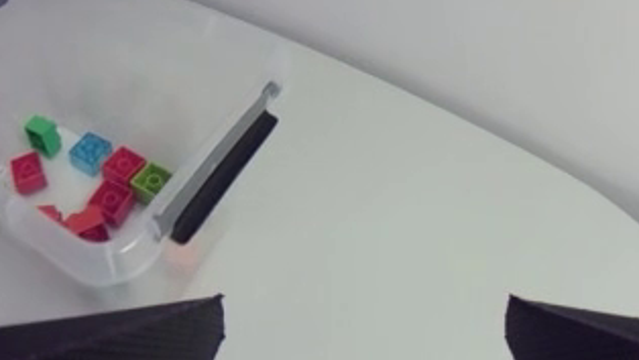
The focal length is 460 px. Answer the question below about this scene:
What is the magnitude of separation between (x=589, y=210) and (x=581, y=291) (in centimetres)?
13.0

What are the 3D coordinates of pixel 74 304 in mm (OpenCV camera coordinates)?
(-203, 99, 332)

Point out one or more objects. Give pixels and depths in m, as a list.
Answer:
- container [68, 133]: 0.437 m

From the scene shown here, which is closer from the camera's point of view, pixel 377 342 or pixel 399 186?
pixel 377 342

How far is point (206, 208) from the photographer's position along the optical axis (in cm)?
23.2

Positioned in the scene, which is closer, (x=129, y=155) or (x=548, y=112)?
(x=129, y=155)

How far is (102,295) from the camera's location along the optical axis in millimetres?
342

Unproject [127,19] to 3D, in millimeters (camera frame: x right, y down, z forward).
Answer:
(-152, -124, 324)

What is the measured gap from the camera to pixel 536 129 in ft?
1.801

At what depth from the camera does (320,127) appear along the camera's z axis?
51.0 cm

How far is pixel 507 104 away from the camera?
54.6cm

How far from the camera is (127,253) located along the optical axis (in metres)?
0.187

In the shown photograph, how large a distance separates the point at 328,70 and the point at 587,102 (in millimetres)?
328

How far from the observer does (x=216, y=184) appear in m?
0.235

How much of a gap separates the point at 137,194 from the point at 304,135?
192 millimetres

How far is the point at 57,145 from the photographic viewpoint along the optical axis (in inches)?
16.19

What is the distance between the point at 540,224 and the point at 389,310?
22.1 centimetres

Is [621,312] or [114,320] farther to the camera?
[621,312]
